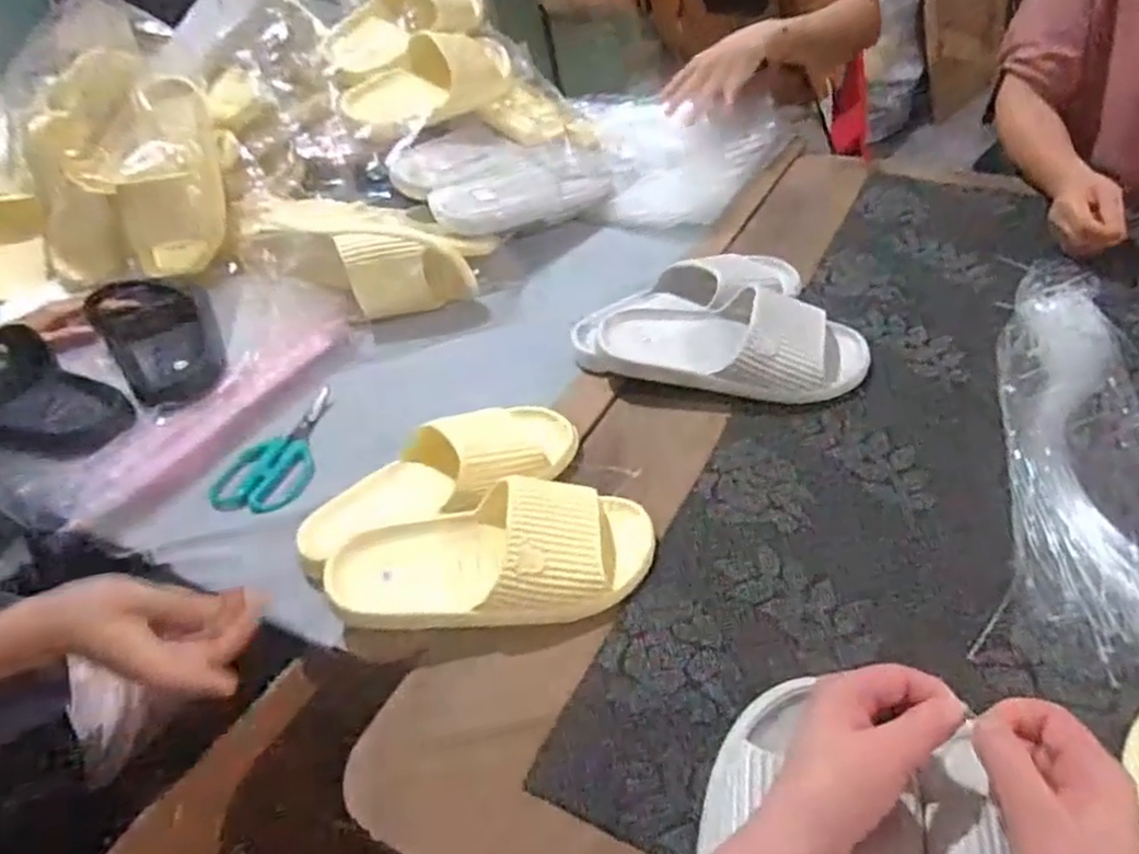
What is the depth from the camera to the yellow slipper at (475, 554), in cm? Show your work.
Opposite edges: (328, 560), (657, 543)
True span across the line of sight ≈ 25.2 cm
Apparent span = sqrt((657 - 328)^2 + (560 - 543)^2) = 329 px
Focal length ≈ 770 px
Distance = focal length * true span / apparent span = 770 * 25.2 / 329 = 59.0 cm
